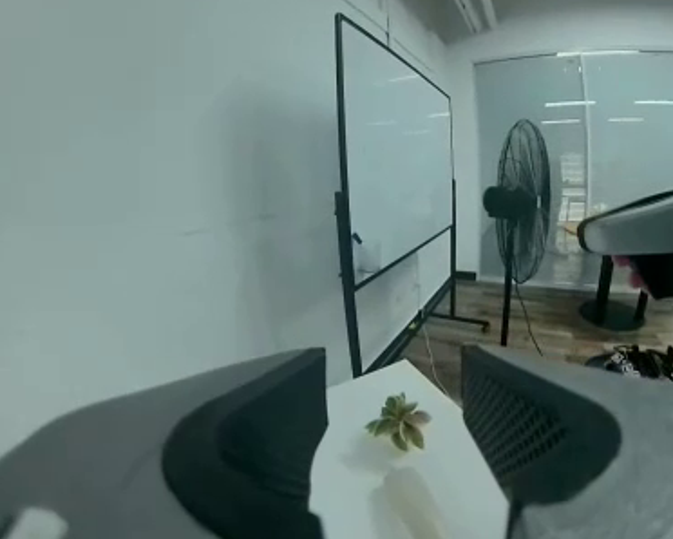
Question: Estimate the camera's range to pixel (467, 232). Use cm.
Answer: 255.7 centimetres

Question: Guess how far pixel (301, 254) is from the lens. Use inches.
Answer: 43.2 inches

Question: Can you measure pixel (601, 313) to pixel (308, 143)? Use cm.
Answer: 236.2 centimetres

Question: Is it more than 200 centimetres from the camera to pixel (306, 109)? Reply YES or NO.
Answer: NO

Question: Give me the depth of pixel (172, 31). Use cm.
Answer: 54.8 centimetres

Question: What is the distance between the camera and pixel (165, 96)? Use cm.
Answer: 60.4 centimetres

